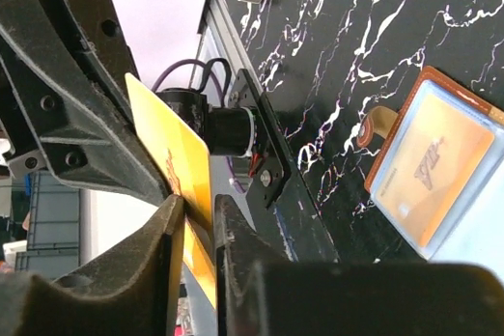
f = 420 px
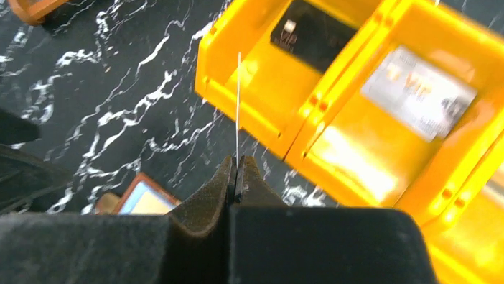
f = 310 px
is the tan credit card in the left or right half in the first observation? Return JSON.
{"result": "right"}
